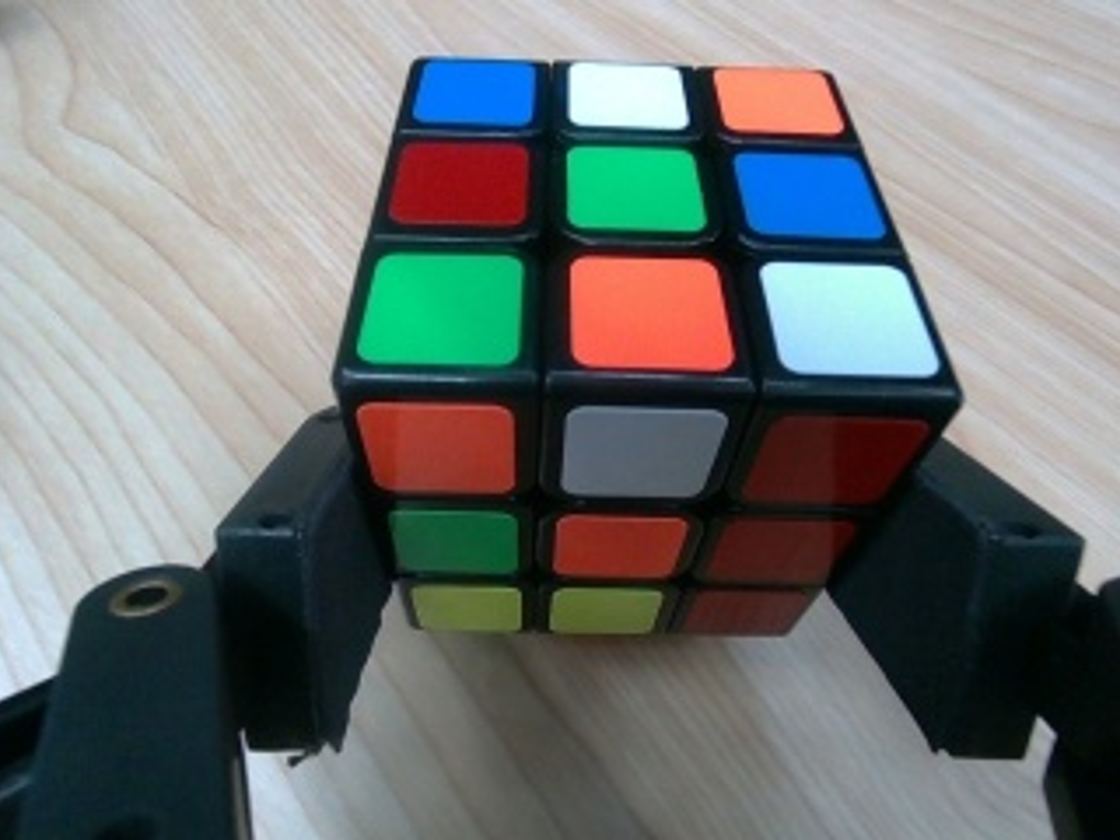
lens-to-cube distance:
6.4 centimeters
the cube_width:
5.1 centimeters
